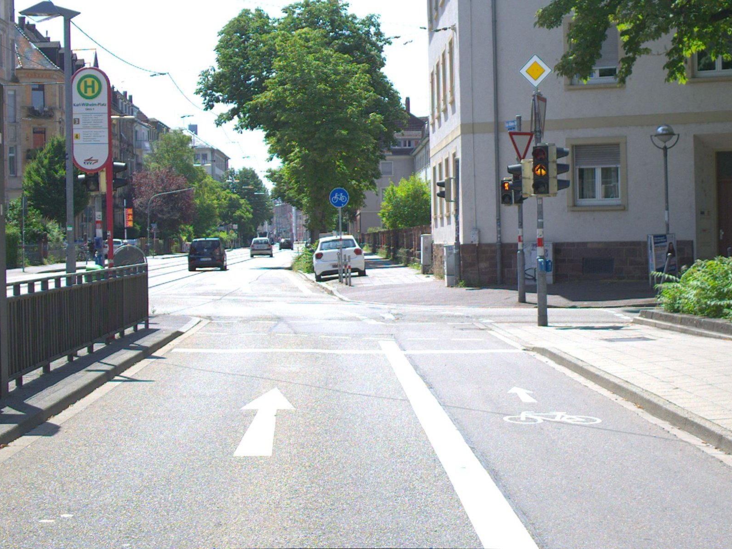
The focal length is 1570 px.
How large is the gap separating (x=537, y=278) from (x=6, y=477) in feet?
97.7

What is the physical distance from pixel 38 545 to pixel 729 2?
80.0 ft

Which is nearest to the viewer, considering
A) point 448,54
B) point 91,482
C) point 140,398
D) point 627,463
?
point 91,482

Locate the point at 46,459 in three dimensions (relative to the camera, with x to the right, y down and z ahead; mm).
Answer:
(-2212, 1274, 10833)

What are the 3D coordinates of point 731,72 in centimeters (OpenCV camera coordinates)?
(877, -480, 3763)

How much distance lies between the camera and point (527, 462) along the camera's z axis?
10583mm

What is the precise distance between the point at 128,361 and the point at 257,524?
9872mm

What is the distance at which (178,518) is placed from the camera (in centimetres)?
857

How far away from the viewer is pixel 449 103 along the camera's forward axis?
157 feet

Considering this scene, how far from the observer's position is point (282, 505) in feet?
29.4

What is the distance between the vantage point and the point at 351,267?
49.4m

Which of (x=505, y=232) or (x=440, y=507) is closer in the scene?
(x=440, y=507)

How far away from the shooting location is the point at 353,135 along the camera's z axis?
2651 inches

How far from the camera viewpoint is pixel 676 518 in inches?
338

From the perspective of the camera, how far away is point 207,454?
1115 cm

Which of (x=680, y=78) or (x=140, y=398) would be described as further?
(x=680, y=78)

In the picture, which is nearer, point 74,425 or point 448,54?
point 74,425

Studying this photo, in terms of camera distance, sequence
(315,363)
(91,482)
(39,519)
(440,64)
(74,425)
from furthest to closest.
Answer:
(440,64) > (315,363) > (74,425) > (91,482) > (39,519)

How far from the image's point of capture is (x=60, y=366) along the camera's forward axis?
15.7m

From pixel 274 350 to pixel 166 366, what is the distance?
108 inches

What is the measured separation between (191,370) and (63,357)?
238cm

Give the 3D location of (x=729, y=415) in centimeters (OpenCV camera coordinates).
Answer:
(290, 112, 1254)

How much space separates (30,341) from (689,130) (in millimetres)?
26397
